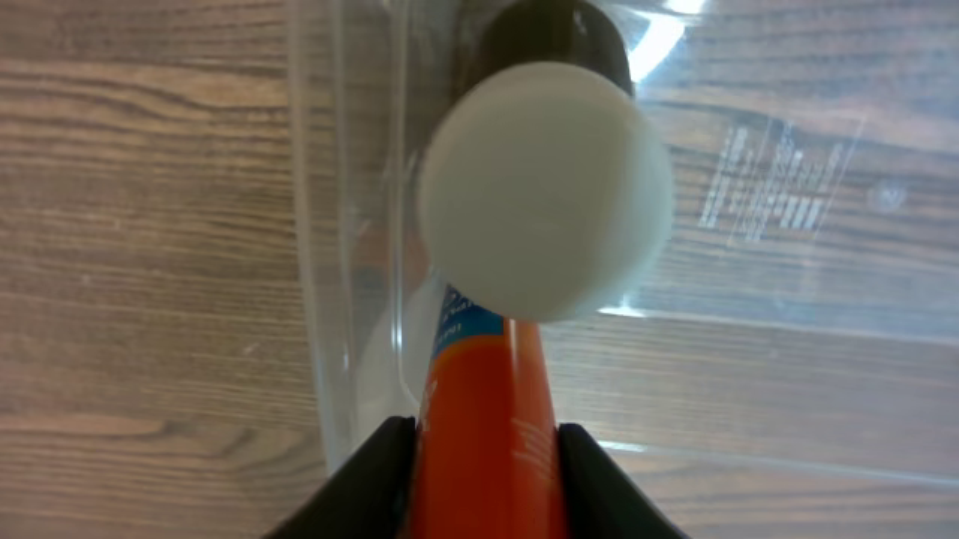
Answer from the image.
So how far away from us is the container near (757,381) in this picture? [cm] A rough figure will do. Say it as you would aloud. Twenty centimetres
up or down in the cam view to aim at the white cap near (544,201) Up
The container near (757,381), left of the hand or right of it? Right
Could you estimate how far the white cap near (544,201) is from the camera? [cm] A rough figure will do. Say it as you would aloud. Five centimetres
